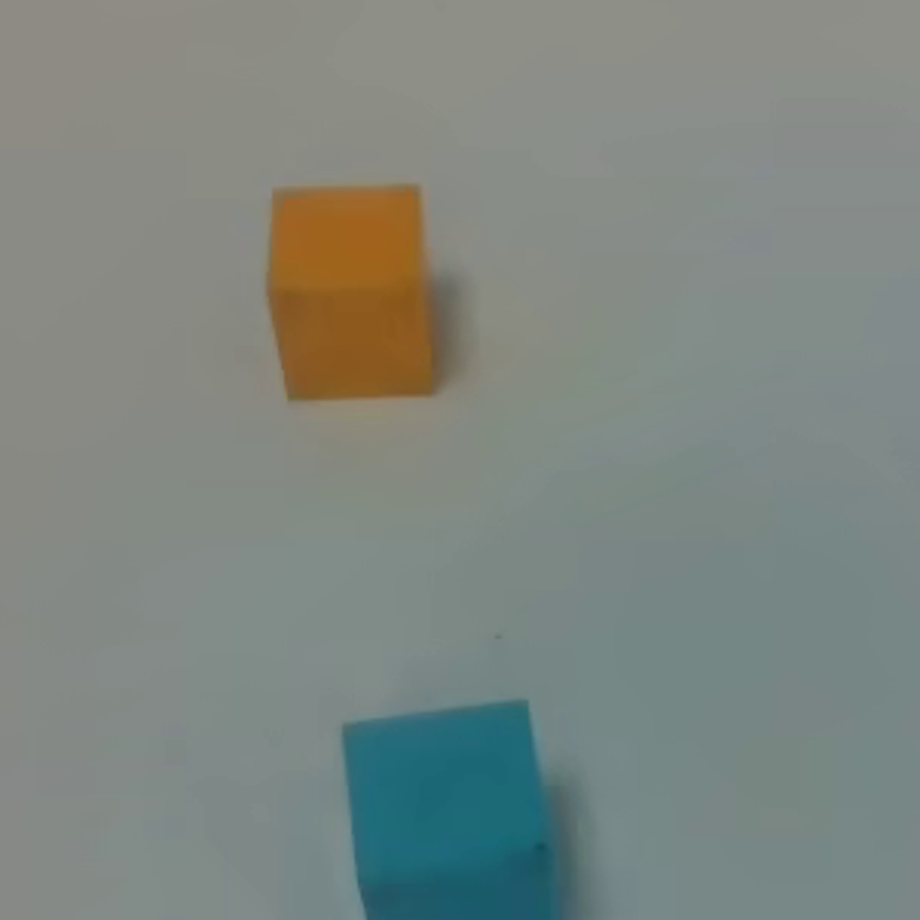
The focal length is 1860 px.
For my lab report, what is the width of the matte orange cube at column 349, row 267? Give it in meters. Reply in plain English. For the matte orange cube at column 349, row 267, the width is 0.040 m.
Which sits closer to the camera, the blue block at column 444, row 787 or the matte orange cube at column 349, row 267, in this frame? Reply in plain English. When the blue block at column 444, row 787 and the matte orange cube at column 349, row 267 are compared by distance to the camera, the closer is the blue block.
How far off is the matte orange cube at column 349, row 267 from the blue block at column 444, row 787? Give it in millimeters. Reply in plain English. Between the blue block at column 444, row 787 and the matte orange cube at column 349, row 267, the distance is 172 mm.
